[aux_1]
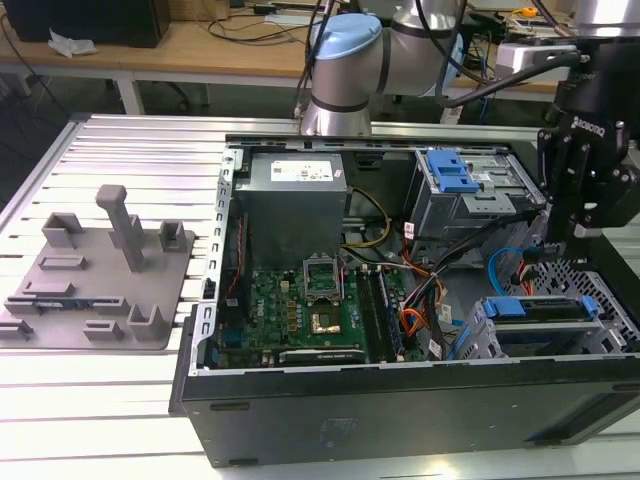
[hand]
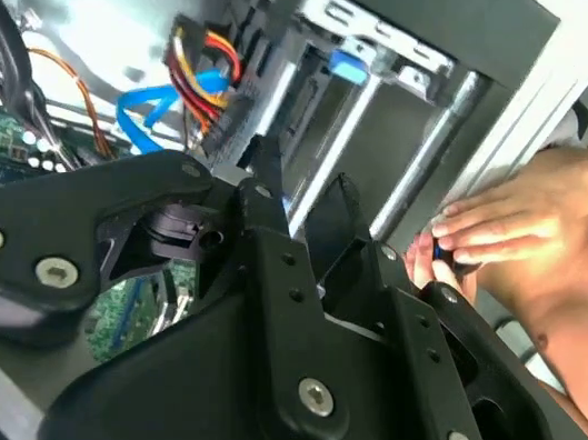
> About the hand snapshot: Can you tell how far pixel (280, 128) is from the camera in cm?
Approx. 21.1 centimetres.
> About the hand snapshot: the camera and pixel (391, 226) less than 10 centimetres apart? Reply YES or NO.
NO.
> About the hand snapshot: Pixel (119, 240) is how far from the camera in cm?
Approx. 9.4 centimetres.
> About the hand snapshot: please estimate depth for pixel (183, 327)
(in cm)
Approx. 7.2 centimetres.
